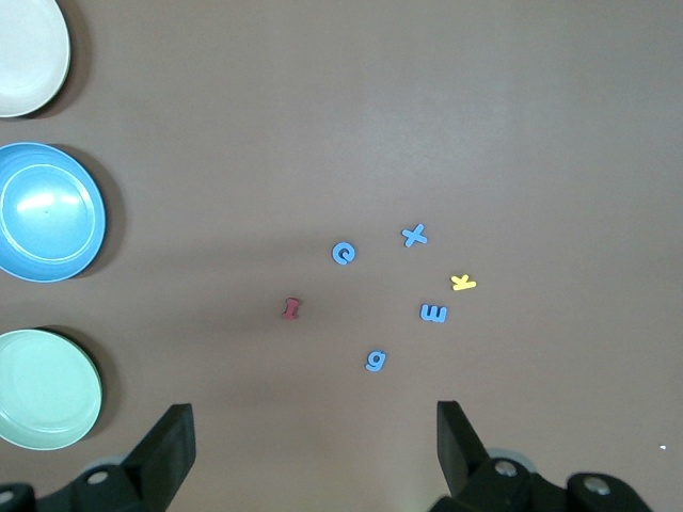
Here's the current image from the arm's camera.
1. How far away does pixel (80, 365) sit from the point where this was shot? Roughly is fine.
63 cm
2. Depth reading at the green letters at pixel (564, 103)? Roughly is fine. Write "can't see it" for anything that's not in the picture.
can't see it
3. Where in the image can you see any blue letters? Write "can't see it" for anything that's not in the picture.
(375, 358)
